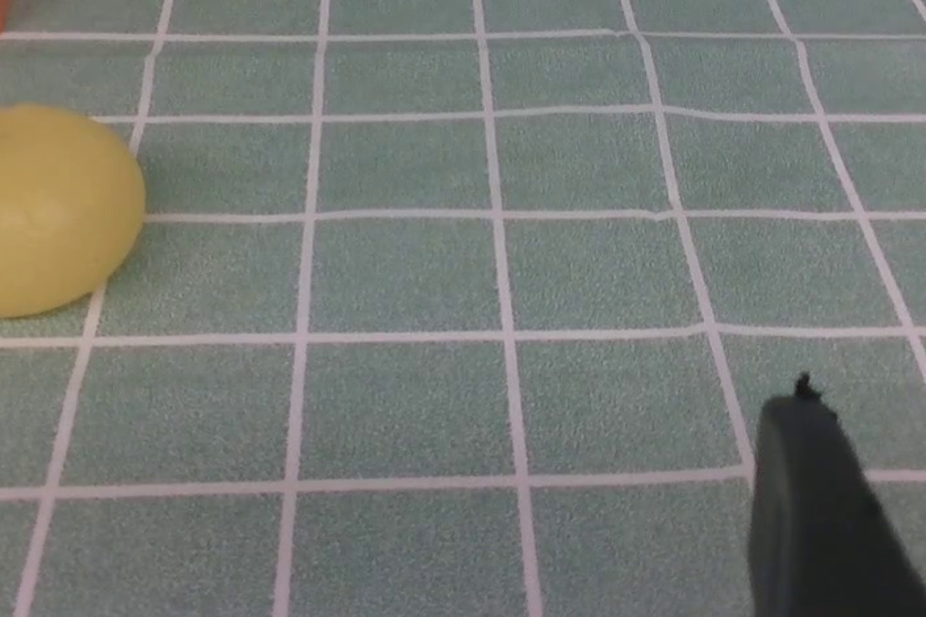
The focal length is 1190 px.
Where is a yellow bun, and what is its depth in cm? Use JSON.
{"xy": [13, 217], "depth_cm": 25.1}
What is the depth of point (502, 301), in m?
0.279
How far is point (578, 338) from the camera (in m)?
0.271
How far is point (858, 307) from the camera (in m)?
0.279
